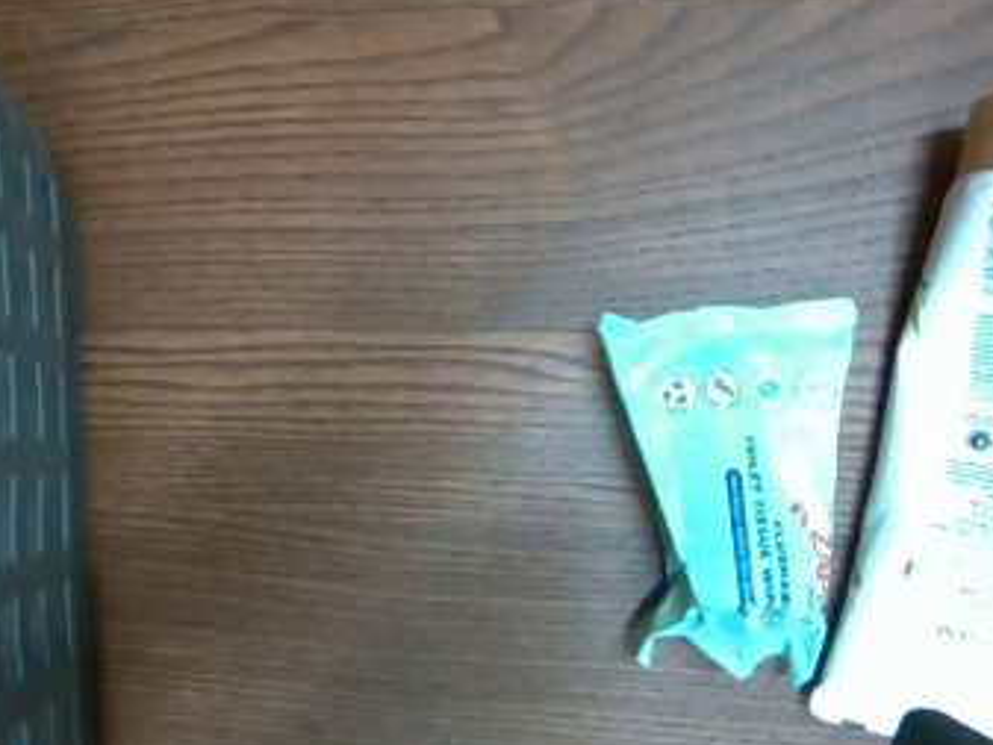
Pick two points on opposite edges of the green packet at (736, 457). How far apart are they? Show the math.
Actual size ≈ 12.2 cm
Endpoints: (726, 306), (751, 673)
Size in the image = √((751 - 726)² + (673 - 306)²) = 368 px
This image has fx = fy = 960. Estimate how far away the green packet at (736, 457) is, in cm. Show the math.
Depth = focal length · actual size / size in the image = 960 · 12.2 / 368 = 31.8 cm
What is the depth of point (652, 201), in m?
0.349
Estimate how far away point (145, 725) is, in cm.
37.3
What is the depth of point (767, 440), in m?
0.310
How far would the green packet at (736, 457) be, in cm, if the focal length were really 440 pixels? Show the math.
Depth = focal length · actual size / size in the image = 440 · 12.2 / 368 = 14.6 cm
